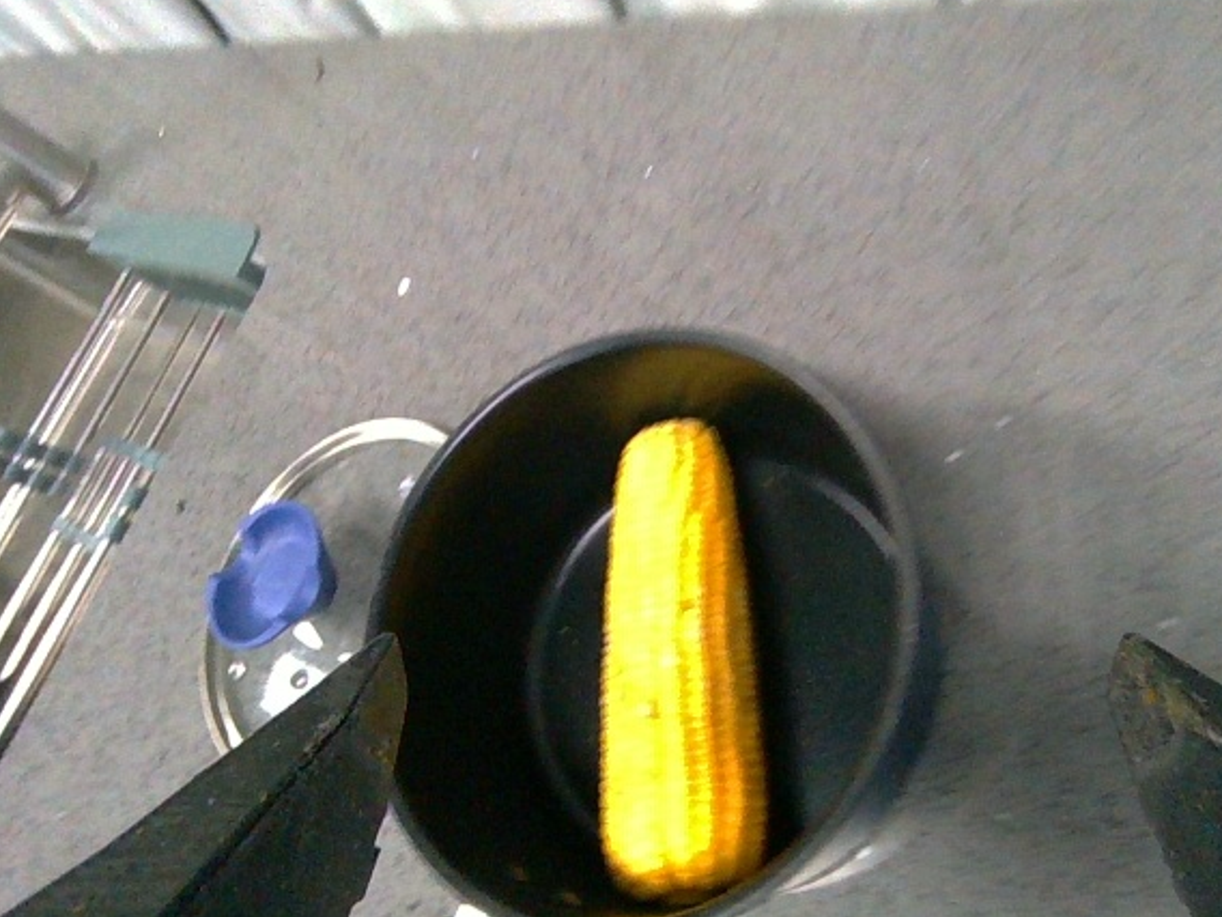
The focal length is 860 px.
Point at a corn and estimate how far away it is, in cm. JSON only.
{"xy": [678, 651], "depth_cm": 26.2}
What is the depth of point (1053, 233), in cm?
31.8
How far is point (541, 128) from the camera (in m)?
0.46
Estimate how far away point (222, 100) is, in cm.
63.0
